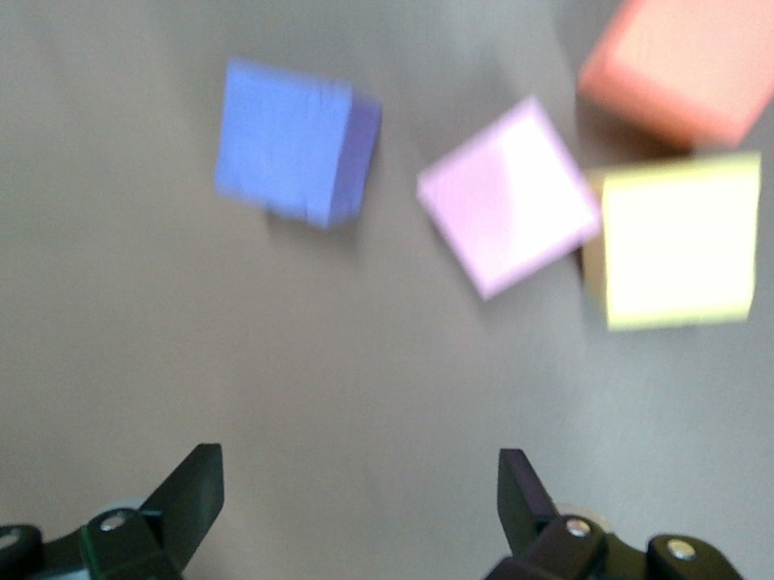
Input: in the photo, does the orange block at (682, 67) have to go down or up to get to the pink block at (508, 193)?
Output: down
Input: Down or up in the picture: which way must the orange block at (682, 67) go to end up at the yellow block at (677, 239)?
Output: down
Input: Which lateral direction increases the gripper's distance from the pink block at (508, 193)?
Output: left
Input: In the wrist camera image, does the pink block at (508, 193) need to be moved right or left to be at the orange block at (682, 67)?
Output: right
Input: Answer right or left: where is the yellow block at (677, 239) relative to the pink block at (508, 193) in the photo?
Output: right
